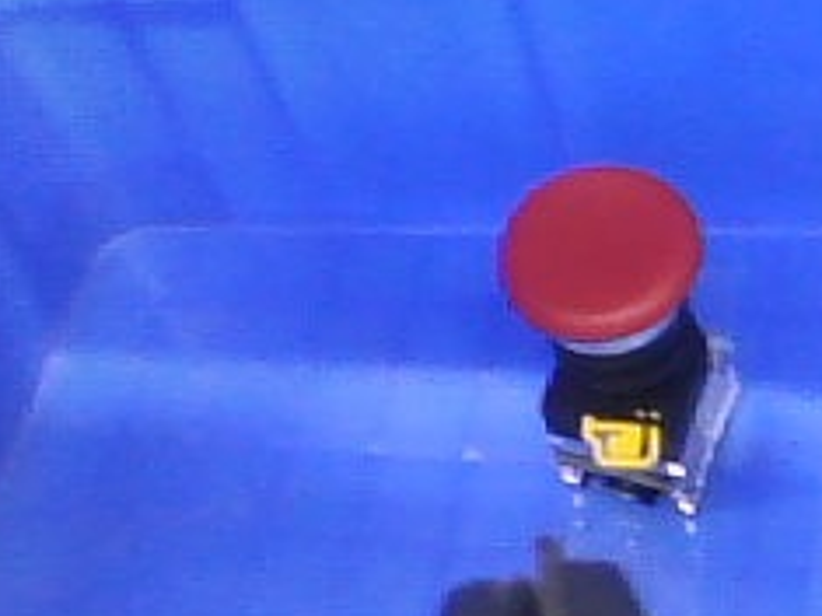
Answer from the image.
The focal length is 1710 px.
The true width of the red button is 3.6cm.
